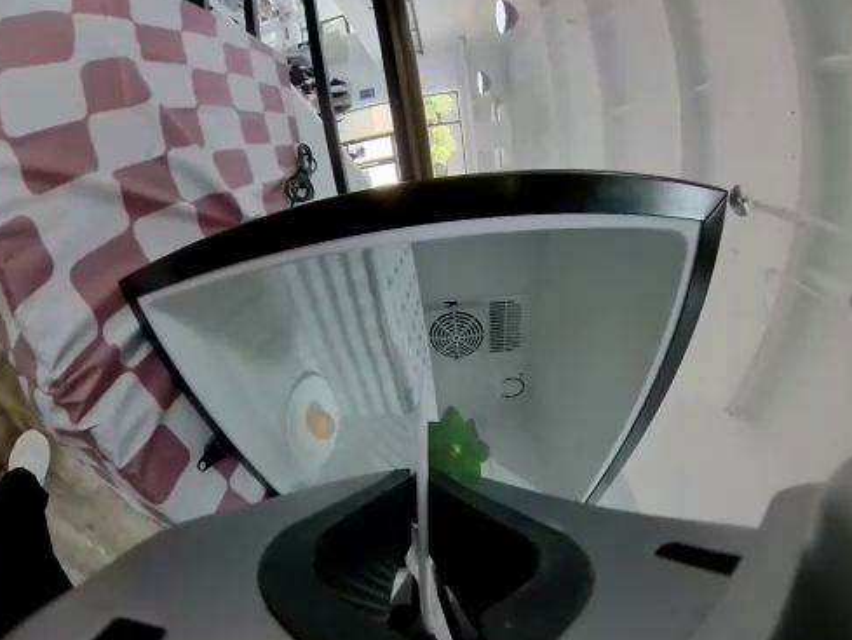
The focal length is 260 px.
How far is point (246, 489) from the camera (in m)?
0.308
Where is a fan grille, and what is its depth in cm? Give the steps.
Position in the image: (460, 332)
Endpoints: (448, 357), (464, 310)
Size in the image = sqrt((464 - 448)^2 + (357 - 310)^2) = 50 px
Real size ≈ 7.6 cm
Distance from the camera = focal length * real size / size in the image = 260 * 7.6 / 50 = 39.5 cm
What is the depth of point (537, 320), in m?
0.362
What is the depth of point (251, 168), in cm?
34.0
